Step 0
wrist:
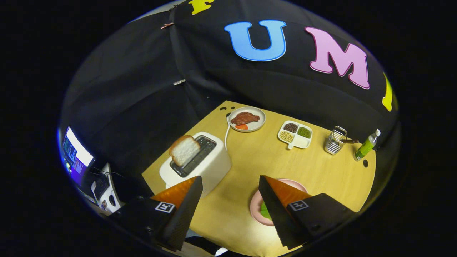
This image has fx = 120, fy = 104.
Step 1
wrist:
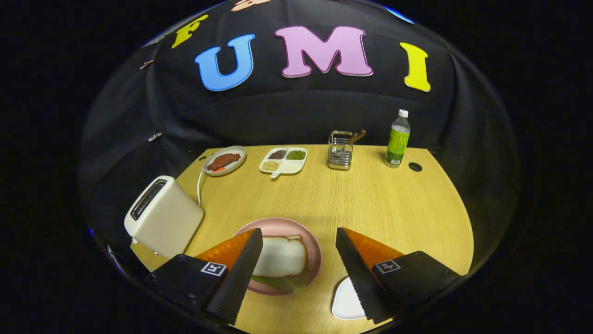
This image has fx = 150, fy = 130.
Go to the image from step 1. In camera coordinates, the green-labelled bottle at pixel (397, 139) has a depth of 37.1 centimetres.
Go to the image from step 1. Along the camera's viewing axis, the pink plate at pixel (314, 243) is 26.7 centimetres out.
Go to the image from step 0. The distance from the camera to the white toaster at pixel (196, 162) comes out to 29.0 centimetres.
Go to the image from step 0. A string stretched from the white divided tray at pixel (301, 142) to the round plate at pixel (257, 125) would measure 24.8 centimetres.
